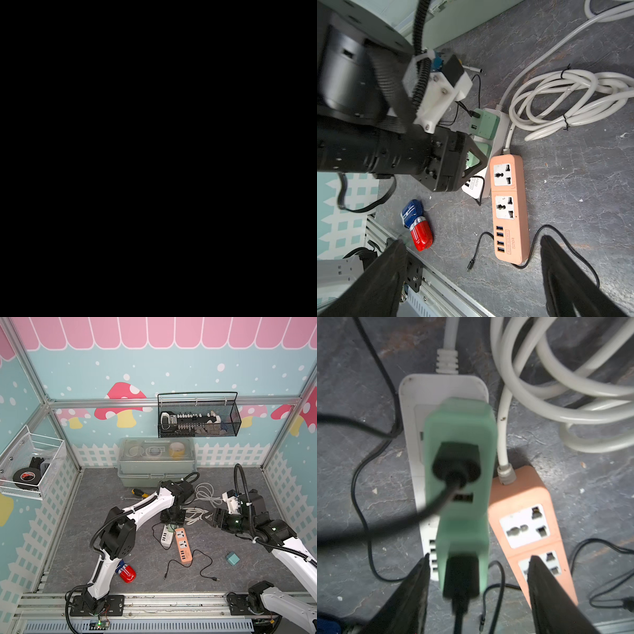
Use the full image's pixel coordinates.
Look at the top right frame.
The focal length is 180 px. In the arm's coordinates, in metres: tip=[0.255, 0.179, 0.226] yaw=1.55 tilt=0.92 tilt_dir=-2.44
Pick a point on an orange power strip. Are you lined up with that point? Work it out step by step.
Orange power strip: pixel (510, 208)
Spot straight below the gripper: (472, 254)
Gap right in the picture ≈ -0.080 m, after correcting for the viewing angle (in raw pixels, the point is right of the landing spot)
Gap up in the picture ≈ 0.003 m
Picture right, in the arm's axes = (cos(yaw), sin(yaw)) = (cos(1.55), sin(1.55)) = (0.021, 1.000)
Picture up, in the arm's axes = (-sin(yaw), cos(yaw)) = (-1.000, 0.021)
Move = gap right × picture right + gap up × picture up = -0.080 × (0.021, 1.000) + 0.003 × (-1.000, 0.021) = (-0.005, -0.080) m
Goal = tip + move = (0.255, 0.179) + (-0.005, -0.080) = (0.250, 0.099) m
Distance to move = √((-0.005)² + (-0.080)²) = 0.080 m
Lined up (within 0.02 m)? 0.080 ≥ 0.02, so no
